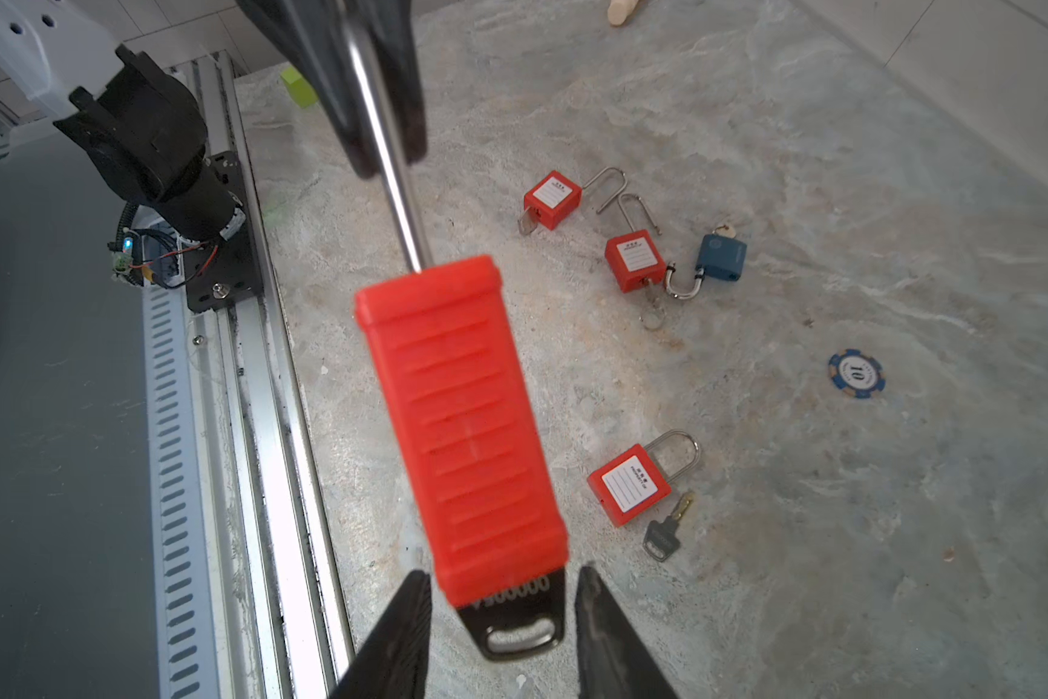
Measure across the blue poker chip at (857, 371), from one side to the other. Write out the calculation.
True size ≈ 3.9 cm
Edges: (845, 394), (867, 354)
Size in the image = √((867 − 845)² + (394 − 354)²) = 46 px
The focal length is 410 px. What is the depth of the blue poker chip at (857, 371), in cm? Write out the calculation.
Depth = focal length × true size / size in the image = 410 × 3.9 / 46 = 34.8 cm
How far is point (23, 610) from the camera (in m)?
0.308
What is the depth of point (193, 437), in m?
0.352
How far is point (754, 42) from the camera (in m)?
0.502
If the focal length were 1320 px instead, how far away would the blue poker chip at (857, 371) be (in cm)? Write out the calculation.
Depth = focal length × true size / size in the image = 1320 × 3.9 / 46 = 111.9 cm
